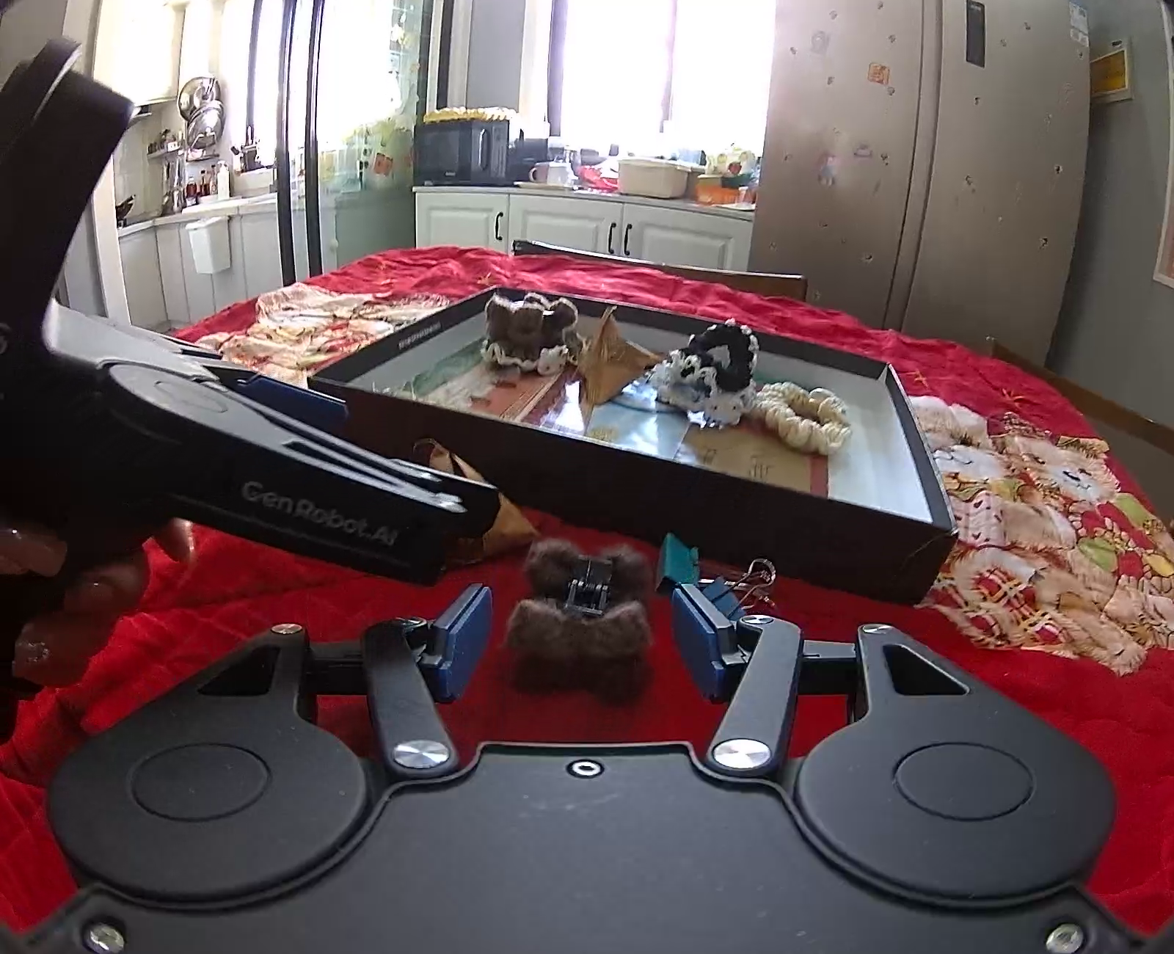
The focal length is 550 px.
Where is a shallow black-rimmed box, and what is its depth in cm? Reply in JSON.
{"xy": [878, 538], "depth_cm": 19.1}
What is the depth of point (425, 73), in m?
1.908
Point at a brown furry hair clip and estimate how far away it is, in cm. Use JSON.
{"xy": [580, 634], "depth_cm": 16.1}
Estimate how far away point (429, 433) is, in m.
0.247
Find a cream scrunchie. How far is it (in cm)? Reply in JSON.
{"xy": [808, 422], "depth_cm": 28.7}
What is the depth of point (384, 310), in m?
0.500
